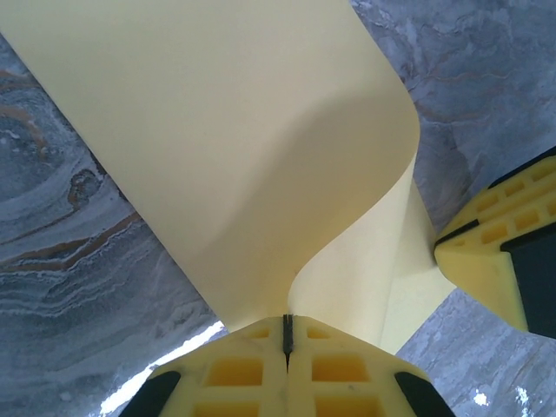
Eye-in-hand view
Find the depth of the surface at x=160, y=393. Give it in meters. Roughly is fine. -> 0.06 meters
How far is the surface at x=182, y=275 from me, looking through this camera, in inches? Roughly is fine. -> 4 inches
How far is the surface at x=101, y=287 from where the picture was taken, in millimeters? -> 93 millimeters
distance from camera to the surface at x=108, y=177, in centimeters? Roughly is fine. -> 9 centimeters
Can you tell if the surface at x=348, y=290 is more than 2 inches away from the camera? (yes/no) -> yes
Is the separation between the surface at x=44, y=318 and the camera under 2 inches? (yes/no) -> no
